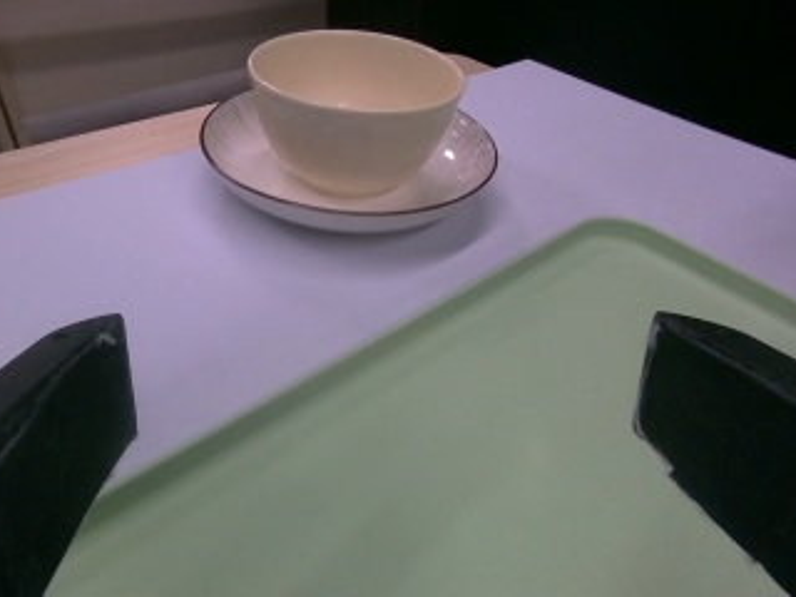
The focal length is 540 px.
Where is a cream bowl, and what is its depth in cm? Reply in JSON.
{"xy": [359, 93], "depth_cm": 36.0}
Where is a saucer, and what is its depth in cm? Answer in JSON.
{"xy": [458, 167], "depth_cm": 34.6}
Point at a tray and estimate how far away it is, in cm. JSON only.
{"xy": [446, 471], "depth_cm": 19.7}
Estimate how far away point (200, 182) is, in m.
0.338
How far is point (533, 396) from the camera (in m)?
0.226
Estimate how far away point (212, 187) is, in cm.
33.4
